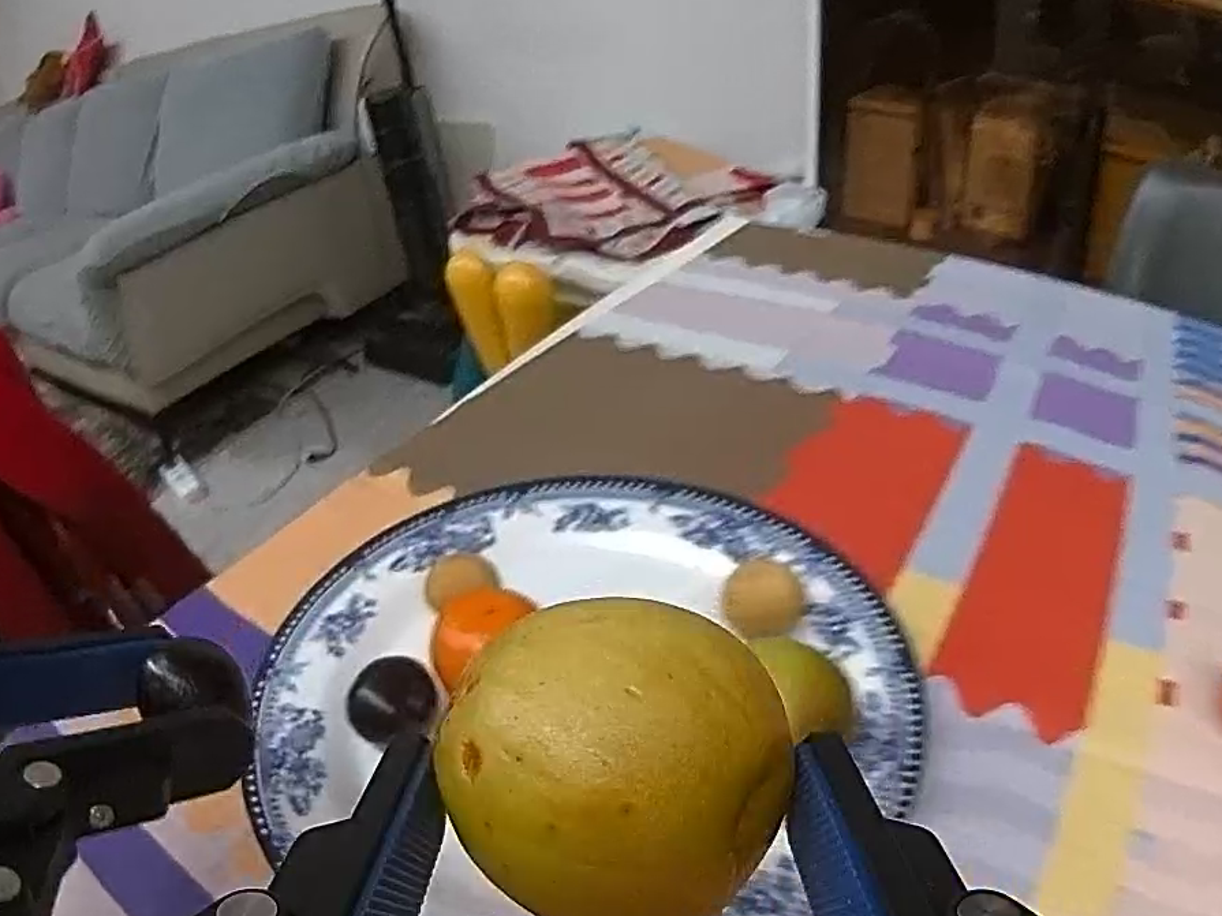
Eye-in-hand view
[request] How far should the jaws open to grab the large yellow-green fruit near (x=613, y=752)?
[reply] about 1.7 in
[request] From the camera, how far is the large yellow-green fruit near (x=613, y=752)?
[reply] about 3.6 in
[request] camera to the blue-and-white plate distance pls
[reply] about 12.9 in
